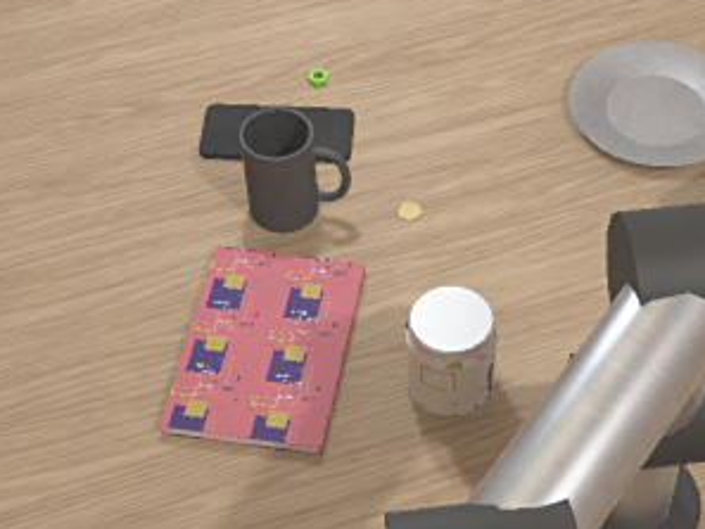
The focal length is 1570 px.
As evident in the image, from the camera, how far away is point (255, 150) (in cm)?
158.8

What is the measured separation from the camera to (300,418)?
1436mm

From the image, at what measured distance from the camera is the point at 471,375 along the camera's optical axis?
1.398 meters

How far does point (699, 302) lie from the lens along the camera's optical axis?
971 mm

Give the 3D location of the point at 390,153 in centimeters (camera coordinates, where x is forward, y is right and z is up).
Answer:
(166.5, 4.1, 11.8)

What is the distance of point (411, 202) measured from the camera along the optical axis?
5.302ft

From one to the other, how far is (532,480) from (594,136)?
0.796 metres

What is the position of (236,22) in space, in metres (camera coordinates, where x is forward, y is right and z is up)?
(1.805, -0.131, 0.274)

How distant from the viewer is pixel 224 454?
4.693 ft

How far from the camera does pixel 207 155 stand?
1.663m

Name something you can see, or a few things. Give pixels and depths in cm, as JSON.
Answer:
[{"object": "book", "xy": [264, 352], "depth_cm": 148.6}, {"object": "plate", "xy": [658, 103], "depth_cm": 169.3}, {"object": "jar", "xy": [452, 352], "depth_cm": 137.2}, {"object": "mug", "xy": [286, 181], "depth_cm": 154.1}]

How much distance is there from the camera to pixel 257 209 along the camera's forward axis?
158.6 cm

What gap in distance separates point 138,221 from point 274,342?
222 millimetres
